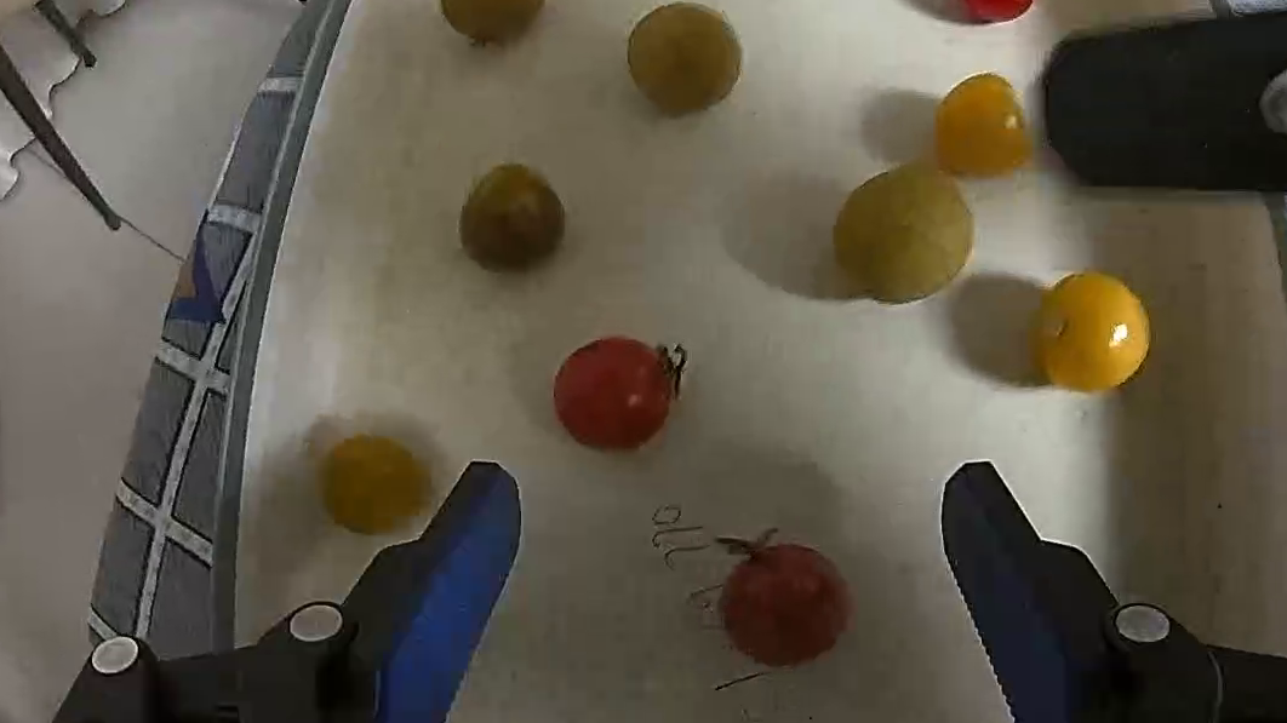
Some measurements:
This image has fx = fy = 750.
Does the red cherry tomato @ (617, 388) measure less than 4 centimetres from side to side? Yes or no?
Yes.
What's the depth of the red cherry tomato @ (617, 388) in this frame?
13.3 centimetres.
